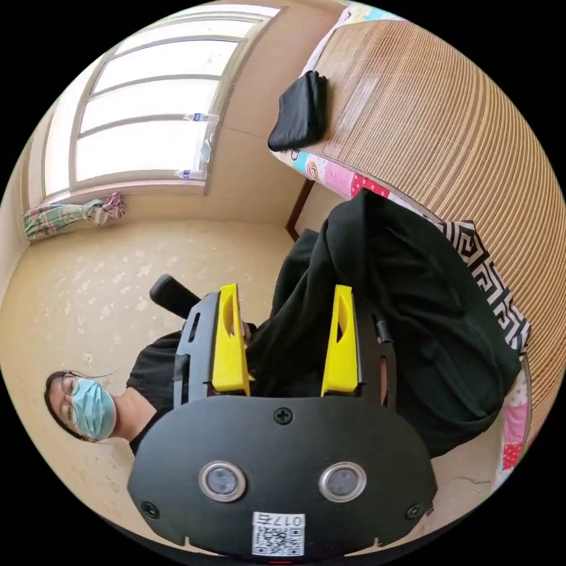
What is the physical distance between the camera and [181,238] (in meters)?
1.172

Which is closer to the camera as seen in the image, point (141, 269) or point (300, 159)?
point (300, 159)

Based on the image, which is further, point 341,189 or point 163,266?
point 163,266

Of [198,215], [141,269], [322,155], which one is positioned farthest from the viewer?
[198,215]

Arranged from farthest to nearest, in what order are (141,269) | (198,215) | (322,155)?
(198,215), (141,269), (322,155)

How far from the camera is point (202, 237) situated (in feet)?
4.124

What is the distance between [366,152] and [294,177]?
4.309 ft

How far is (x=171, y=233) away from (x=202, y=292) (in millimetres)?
732

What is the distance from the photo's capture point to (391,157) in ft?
0.754

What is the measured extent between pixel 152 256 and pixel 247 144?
1145 mm

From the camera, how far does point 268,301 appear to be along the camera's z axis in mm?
1067

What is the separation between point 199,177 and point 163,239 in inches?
24.88

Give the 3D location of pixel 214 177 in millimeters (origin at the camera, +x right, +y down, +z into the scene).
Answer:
(-576, -953, 1146)

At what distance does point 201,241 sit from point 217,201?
43.7cm

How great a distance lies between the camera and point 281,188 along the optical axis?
4.693ft

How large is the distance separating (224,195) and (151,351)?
55.41 inches

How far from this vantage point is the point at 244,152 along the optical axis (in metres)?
1.054

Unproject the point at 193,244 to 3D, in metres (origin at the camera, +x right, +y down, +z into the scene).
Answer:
(-0.706, -0.353, 1.172)

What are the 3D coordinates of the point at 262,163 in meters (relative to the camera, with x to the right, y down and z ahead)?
(-0.168, -1.083, 1.176)

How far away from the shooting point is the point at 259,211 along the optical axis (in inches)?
61.23

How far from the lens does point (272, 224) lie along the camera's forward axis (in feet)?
5.682

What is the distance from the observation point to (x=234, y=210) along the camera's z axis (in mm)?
1459

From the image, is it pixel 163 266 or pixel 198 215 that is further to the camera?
pixel 198 215
